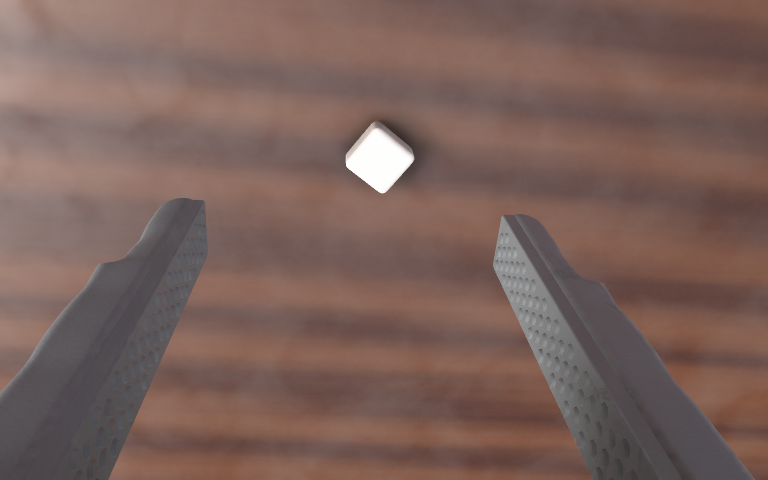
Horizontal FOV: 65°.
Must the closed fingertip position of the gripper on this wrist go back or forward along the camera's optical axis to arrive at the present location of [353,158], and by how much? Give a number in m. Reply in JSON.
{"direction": "forward", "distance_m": 0.101}

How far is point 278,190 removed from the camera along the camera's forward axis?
0.290 m

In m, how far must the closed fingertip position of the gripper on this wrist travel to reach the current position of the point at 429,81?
0.128

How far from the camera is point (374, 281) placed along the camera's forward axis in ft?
1.034

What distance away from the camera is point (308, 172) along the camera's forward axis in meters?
0.287

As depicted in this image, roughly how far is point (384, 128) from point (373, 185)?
26mm

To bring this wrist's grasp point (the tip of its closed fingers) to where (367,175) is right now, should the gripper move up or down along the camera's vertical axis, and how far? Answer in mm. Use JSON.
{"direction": "up", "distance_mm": 28}

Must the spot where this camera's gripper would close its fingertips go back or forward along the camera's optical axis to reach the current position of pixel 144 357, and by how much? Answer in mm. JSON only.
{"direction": "back", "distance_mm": 57}

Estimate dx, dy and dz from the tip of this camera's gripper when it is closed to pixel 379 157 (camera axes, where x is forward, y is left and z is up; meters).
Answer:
(0.101, -0.006, 0.035)

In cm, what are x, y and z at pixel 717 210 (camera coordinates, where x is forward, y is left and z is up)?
(30.9, -17.2, 1.5)

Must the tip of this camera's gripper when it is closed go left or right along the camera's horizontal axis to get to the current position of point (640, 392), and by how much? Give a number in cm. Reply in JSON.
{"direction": "right", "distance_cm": 5.1}

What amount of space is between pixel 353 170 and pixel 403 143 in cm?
2.6

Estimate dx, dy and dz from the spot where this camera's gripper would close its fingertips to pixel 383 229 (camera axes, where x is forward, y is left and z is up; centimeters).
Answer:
(13.4, -0.8, 0.4)

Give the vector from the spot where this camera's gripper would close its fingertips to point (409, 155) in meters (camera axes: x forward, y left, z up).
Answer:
(0.102, -0.020, 0.037)

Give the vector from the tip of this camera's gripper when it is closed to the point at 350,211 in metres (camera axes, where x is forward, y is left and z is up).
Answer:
(0.129, 0.008, 0.013)

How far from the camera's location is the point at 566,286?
131 mm

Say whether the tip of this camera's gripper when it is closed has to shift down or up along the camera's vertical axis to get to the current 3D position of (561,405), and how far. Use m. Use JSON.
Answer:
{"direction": "down", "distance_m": 0.034}

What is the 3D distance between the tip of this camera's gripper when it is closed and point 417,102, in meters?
0.126

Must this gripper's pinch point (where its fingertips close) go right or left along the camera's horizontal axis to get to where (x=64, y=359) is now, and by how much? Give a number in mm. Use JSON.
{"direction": "left", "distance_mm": 43}

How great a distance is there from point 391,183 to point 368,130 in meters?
0.026
